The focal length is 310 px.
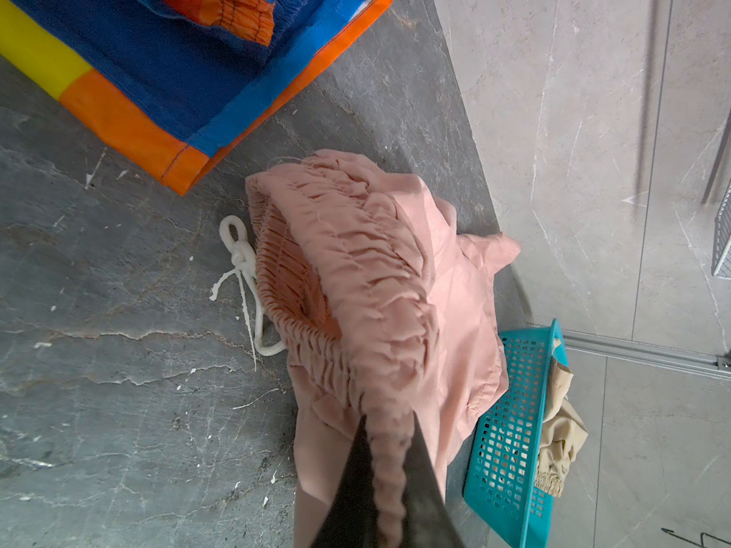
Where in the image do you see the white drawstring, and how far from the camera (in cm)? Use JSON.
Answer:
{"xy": [241, 265], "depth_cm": 20.0}

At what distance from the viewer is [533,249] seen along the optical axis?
0.612m

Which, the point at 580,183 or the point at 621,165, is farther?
the point at 580,183

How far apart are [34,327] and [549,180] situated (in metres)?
0.579

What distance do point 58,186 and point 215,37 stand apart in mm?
98

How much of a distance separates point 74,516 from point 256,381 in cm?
9.1

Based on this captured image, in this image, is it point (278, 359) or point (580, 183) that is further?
point (580, 183)

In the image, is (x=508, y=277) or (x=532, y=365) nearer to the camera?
(x=532, y=365)

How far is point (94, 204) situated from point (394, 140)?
242mm

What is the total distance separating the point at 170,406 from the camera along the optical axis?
0.583 ft

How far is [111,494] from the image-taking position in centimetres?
16.2

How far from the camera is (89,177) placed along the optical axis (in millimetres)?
146

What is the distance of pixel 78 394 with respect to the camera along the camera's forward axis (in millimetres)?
150

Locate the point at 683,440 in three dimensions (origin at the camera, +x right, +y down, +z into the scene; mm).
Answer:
(653, 319, 591)

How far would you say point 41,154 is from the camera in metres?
0.135

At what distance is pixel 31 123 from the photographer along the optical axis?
0.431 ft

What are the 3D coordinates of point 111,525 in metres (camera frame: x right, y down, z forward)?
(-0.122, 0.113, 0.163)

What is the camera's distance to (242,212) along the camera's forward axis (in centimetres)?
19.9
